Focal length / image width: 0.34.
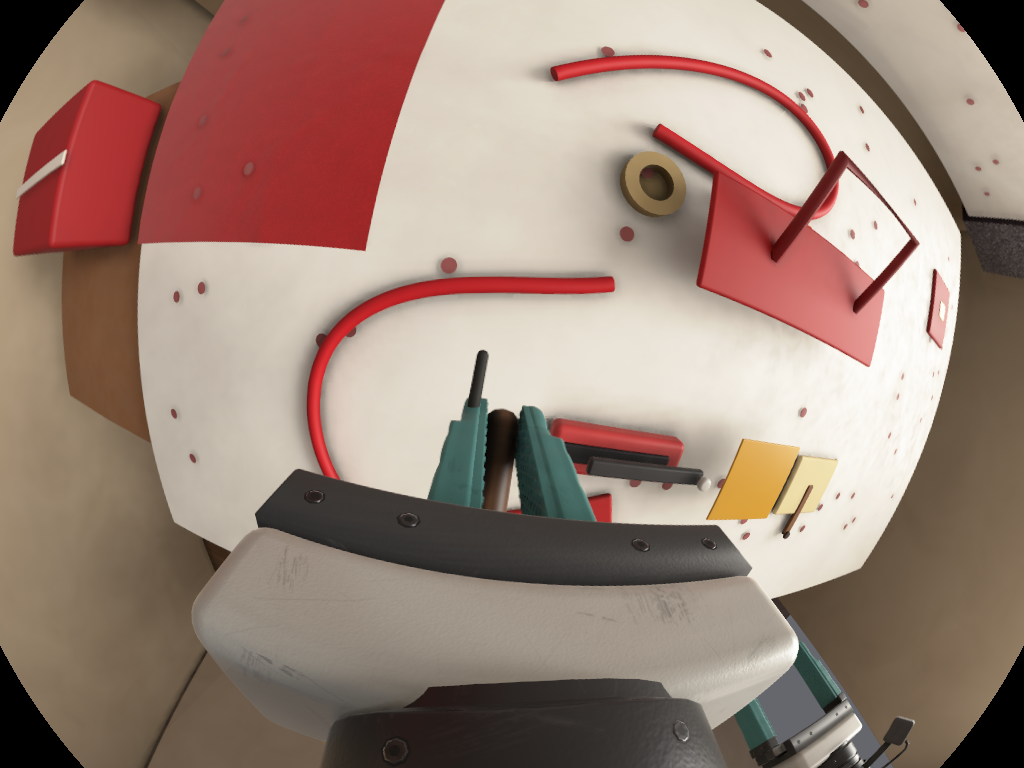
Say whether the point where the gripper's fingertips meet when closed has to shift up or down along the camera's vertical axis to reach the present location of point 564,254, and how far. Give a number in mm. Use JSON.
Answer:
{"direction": "up", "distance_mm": 147}

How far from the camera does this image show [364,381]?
1.130 feet

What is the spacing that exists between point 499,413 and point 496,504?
0.045 meters

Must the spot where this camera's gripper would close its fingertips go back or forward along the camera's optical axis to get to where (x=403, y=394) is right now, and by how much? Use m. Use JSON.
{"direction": "forward", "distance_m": 0.166}

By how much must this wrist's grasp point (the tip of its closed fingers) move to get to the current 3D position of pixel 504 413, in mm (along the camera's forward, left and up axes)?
(-13, -2, 6)

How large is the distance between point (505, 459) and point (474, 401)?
3.2 cm

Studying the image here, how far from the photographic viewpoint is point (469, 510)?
7.1cm

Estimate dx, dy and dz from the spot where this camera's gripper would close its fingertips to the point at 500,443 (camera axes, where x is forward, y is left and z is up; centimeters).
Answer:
(-1.9, 0.0, -0.8)

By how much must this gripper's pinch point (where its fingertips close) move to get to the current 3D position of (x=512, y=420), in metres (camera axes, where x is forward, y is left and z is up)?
(-0.014, -0.006, 0.002)

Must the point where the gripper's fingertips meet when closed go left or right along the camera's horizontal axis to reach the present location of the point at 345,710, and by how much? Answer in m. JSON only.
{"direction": "left", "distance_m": 0.016}

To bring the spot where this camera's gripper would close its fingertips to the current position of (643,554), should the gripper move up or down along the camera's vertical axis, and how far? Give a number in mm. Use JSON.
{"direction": "down", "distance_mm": 17}

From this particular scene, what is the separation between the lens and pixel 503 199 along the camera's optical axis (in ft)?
0.989

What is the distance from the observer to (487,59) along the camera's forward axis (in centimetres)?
25.2

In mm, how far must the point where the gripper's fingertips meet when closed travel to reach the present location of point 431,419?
193

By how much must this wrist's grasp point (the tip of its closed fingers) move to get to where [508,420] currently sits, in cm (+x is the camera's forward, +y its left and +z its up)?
(-1.5, -0.4, 0.2)

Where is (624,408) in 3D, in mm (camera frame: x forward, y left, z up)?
(367, -124, -27)

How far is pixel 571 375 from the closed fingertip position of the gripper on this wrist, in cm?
18.5

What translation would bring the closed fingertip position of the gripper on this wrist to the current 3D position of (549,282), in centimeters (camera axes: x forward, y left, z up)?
(12.7, -4.1, 11.5)

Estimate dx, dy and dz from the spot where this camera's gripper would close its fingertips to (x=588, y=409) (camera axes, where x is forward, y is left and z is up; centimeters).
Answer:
(18.1, -8.8, -0.7)
